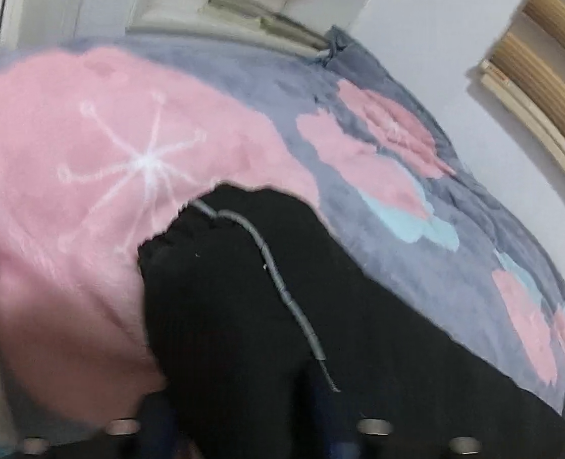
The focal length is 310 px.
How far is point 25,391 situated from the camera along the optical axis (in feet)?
0.221

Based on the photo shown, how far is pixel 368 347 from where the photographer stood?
0.133 metres

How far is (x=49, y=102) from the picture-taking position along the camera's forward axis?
151 millimetres

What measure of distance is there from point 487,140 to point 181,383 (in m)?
0.779

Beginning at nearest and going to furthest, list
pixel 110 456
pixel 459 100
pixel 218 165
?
1. pixel 110 456
2. pixel 218 165
3. pixel 459 100

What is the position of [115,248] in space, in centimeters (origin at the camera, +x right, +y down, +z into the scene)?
(-7.3, 0.6, 12.4)

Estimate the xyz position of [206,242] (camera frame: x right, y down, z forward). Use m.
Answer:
(-0.029, 0.005, 0.118)

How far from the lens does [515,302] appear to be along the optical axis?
340 millimetres

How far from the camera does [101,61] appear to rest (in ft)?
0.683

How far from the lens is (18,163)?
0.118 meters

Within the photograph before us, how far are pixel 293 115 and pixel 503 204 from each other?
598 millimetres

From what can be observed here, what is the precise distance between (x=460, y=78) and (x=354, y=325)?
72.0 centimetres

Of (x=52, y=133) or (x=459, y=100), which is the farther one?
(x=459, y=100)

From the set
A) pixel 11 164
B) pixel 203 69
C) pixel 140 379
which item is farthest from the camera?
pixel 203 69

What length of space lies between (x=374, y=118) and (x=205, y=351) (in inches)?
22.99

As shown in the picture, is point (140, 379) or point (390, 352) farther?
point (390, 352)

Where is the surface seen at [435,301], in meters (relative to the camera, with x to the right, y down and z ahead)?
(0.129, 0.054, 0.233)

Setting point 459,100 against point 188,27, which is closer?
point 188,27

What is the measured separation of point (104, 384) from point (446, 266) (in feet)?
1.026

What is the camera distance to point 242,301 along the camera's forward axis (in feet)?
0.350

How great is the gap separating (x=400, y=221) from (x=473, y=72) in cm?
55.2

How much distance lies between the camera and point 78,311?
0.312 feet

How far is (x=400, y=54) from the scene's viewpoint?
639mm
